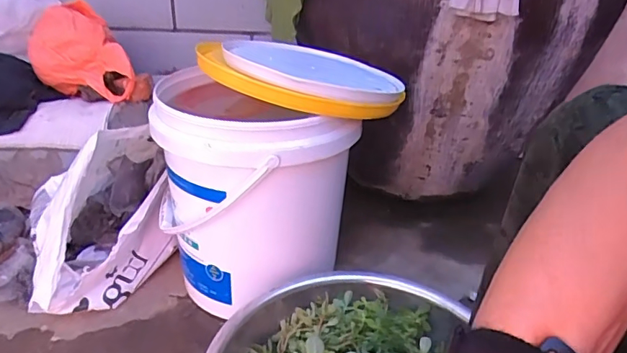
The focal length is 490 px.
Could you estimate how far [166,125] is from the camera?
62.6 centimetres

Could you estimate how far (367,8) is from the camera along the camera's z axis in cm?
76.7

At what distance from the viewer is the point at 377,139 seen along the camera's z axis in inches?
36.87

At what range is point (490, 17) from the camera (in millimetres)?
712

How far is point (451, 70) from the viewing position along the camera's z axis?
0.796 meters

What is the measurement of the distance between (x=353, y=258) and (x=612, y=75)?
2.816 ft

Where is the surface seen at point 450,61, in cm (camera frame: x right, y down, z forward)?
(21.8, -18.3, 78.7)

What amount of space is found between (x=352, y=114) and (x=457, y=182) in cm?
46.3

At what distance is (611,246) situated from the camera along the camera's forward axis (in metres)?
0.252

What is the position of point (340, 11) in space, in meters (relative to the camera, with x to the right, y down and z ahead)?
(0.044, -0.269, 0.809)

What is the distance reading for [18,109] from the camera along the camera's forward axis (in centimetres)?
101.1

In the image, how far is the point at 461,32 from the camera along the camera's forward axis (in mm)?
743

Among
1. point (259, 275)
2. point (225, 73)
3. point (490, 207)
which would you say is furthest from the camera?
point (490, 207)

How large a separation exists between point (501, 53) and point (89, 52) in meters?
0.861

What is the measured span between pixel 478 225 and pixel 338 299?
1.504 feet

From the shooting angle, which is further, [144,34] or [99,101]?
[144,34]

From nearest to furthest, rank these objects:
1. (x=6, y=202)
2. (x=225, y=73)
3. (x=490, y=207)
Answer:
(x=225, y=73) < (x=6, y=202) < (x=490, y=207)

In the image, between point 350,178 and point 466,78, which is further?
point 350,178

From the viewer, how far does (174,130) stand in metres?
0.617

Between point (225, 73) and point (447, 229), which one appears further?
point (447, 229)

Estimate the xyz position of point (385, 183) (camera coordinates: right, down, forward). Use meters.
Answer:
(0.155, 0.015, 1.068)

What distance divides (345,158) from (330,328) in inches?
8.90

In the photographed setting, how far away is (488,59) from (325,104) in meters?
0.326
